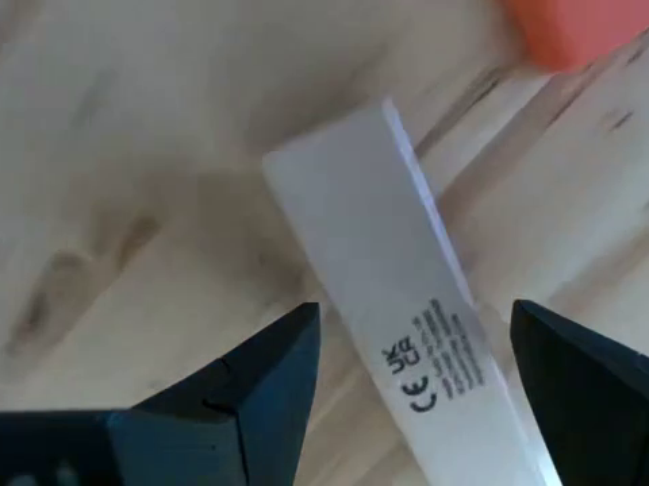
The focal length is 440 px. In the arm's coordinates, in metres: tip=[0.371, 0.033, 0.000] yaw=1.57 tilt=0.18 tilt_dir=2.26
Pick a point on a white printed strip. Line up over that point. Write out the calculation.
White printed strip: pixel (403, 270)
Going straight down, the gripper lands at: (419, 318)
Error right in the picture: about -0.005 m
Error up in the picture: about 0.014 m
Picture right, in the arm's axes = (cos(yaw), sin(yaw)) = (cos(1.57), sin(1.57)) = (0.001, 1.000)
Picture up, in the arm's axes = (-sin(yaw), cos(yaw)) = (-1.000, 0.001)
Move = error right * picture right + error up * picture up = -0.005 * (0.001, 1.000) + 0.014 * (-1.000, 0.001) = (-0.014, -0.005) m
Target = tip + move = (0.371, 0.033) + (-0.014, -0.005) = (0.357, 0.028) m
Length of the move = sqrt((-0.014)^2 + (-0.005)^2) = 0.015 m
Already lined up (within 0.02 m)? 0.015 < 0.02, so yes
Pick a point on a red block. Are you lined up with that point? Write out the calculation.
Red block: pixel (587, 27)
Going straight down, the gripper lands at: (419, 318)
Error right in the picture: about 0.032 m
Error up in the picture: about 0.066 m
Picture right, in the arm's axes = (cos(yaw), sin(yaw)) = (cos(1.57), sin(1.57)) = (0.001, 1.000)
Picture up, in the arm's axes = (-sin(yaw), cos(yaw)) = (-1.000, 0.001)
Move = error right * picture right + error up * picture up = 0.032 * (0.001, 1.000) + 0.066 * (-1.000, 0.001) = (-0.066, 0.032) m
Target = tip + move = (0.371, 0.033) + (-0.066, 0.032) = (0.305, 0.065) m
Length of the move = sqrt((-0.066)^2 + 0.032^2) = 0.073 m
Lined up (within 0.02 m)? 0.073 >= 0.02, so no
